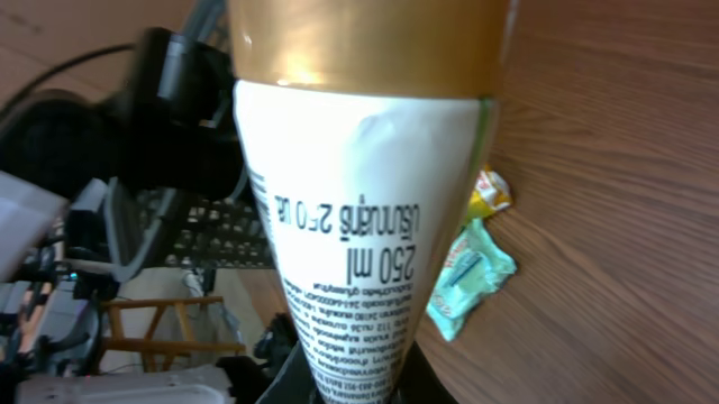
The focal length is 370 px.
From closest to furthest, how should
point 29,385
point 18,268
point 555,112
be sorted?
point 18,268, point 29,385, point 555,112

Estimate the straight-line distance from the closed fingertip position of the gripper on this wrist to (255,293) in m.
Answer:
0.70

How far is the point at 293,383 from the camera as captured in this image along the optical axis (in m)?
0.06

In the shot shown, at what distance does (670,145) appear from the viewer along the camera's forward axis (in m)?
0.35

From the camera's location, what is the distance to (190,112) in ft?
0.98

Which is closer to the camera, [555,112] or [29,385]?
[29,385]

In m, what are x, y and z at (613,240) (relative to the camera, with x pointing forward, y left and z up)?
(0.360, -0.257, -0.040)

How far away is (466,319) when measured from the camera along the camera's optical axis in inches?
17.20

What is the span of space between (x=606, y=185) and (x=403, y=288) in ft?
1.35

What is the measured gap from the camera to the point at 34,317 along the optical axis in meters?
2.03

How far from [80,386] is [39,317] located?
2335 millimetres

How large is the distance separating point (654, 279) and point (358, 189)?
0.40m

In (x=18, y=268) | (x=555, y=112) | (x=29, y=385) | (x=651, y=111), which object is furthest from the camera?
(x=555, y=112)

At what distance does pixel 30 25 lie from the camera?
592 millimetres

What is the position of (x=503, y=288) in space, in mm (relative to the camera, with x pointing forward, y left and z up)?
(418, -170, -102)

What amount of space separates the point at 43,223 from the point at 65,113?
0.266 ft

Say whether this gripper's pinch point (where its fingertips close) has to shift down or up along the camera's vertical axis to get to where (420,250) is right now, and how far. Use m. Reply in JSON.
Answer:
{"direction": "up", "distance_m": 0.027}

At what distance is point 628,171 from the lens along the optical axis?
0.37 metres

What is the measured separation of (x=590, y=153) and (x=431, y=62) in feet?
1.41

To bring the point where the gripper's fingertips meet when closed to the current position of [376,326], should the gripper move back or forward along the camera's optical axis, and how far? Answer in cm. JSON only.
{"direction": "back", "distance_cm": 3.9}

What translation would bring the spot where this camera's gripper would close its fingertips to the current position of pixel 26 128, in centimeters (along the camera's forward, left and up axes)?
(14.0, 21.4, 8.2)

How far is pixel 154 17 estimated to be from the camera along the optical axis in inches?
26.76

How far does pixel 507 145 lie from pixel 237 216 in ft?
1.19

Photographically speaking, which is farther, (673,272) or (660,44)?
(660,44)

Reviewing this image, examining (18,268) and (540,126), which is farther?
(540,126)

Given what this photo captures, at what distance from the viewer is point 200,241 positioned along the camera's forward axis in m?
0.47

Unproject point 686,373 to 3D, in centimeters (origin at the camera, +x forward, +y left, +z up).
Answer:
(30.1, -27.6, -14.4)
